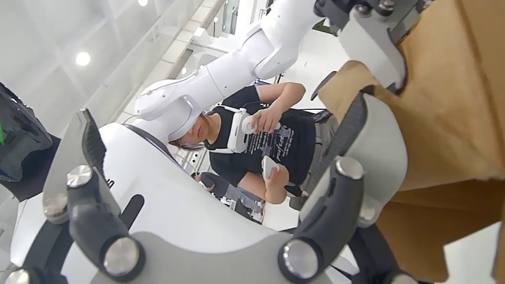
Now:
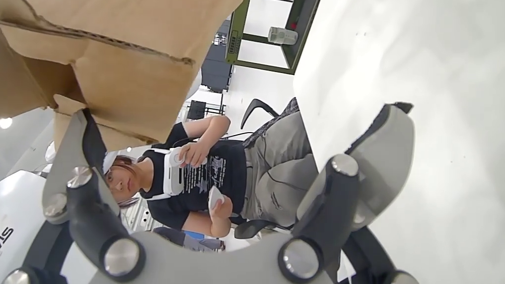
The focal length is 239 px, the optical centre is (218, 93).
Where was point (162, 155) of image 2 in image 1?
[232, 113]
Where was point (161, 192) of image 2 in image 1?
[225, 146]
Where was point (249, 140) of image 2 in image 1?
[321, 115]
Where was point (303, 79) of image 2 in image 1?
hidden
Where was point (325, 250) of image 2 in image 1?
on the gripper
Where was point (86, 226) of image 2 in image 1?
on the gripper
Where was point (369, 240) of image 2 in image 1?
on the gripper
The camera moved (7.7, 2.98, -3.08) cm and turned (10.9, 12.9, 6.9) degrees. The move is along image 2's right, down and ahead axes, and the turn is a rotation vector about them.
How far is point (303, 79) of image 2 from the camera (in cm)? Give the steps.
Match in image 1: hidden, so can't triangulate
Depth ≈ 59.6 cm
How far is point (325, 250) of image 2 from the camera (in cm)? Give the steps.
Match in image 1: it moves with the camera, so can't triangulate
Depth ≈ 6.0 cm
